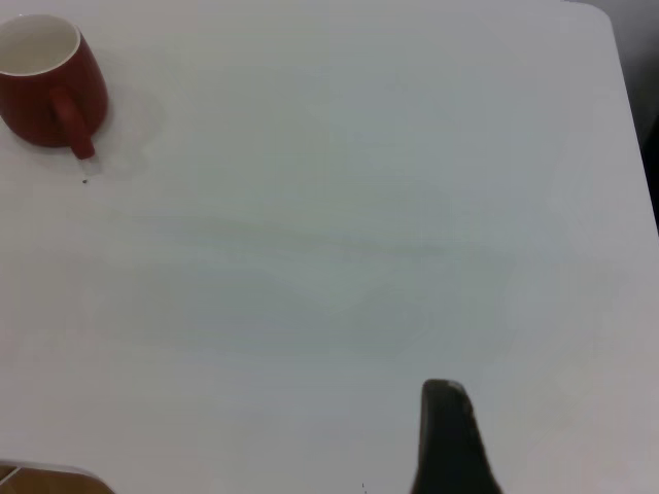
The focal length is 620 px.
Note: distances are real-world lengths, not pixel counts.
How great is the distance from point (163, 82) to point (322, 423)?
370mm

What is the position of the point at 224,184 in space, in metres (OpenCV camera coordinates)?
(-0.089, -0.061, 0.566)

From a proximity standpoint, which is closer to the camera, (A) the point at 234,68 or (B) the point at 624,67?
(A) the point at 234,68

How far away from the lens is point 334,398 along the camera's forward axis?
0.473 m

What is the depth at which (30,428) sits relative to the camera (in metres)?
0.452

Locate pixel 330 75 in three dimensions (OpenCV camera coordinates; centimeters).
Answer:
(0.6, -18.0, 63.8)

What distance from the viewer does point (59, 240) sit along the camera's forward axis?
1.738ft

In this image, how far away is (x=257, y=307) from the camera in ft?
1.665

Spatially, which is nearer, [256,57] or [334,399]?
[334,399]

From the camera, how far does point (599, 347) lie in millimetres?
503

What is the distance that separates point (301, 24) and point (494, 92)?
216mm

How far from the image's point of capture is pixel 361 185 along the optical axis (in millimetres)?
572

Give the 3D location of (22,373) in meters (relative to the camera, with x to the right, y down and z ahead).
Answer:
(-0.225, 0.090, 0.472)

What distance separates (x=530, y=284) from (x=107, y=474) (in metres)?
0.359

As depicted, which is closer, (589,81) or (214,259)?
(214,259)

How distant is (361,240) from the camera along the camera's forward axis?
21.40 inches

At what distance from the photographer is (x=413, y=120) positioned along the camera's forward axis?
614 millimetres

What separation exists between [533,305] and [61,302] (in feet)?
1.254

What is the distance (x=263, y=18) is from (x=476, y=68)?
23.2cm

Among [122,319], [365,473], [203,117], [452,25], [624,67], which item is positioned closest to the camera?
[365,473]

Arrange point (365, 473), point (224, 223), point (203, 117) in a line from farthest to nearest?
point (203, 117) → point (224, 223) → point (365, 473)

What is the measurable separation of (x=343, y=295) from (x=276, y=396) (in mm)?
100

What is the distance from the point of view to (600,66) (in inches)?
26.07
